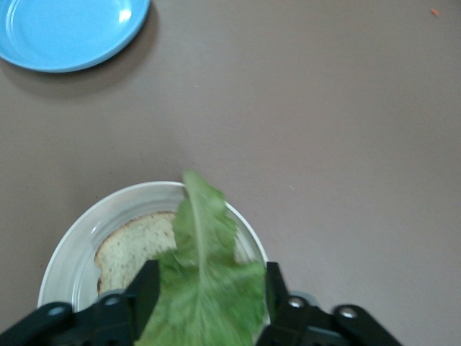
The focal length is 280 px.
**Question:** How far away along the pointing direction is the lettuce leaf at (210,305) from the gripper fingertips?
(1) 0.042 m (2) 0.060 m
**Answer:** 2

